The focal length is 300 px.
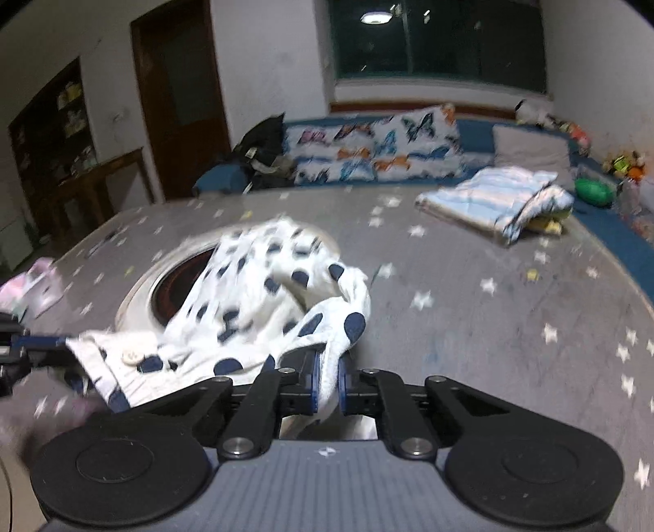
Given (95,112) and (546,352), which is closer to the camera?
(546,352)

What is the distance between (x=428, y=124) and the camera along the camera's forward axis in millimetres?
1621

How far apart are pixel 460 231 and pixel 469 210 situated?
0.124 feet

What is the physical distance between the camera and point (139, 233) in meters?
0.597

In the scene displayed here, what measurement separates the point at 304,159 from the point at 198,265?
155.2 cm

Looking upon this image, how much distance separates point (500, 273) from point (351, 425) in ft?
0.894

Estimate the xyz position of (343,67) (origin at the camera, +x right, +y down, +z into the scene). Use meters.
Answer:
(0.150, -1.902, 2.189)

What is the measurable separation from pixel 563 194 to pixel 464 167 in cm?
153.1

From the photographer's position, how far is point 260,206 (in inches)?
23.87

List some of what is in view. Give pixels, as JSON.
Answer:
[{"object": "cloth", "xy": [262, 303]}]

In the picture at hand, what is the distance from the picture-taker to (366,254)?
15.99 inches

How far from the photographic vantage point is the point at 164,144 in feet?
7.459

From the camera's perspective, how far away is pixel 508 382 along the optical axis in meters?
0.217

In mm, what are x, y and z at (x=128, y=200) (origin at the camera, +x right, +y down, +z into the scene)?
(-2041, -855, 2566)

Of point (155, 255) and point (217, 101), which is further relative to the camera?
point (217, 101)

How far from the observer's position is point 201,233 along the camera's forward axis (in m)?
0.536

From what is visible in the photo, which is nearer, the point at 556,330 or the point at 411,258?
the point at 556,330

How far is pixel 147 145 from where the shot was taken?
219.9 cm
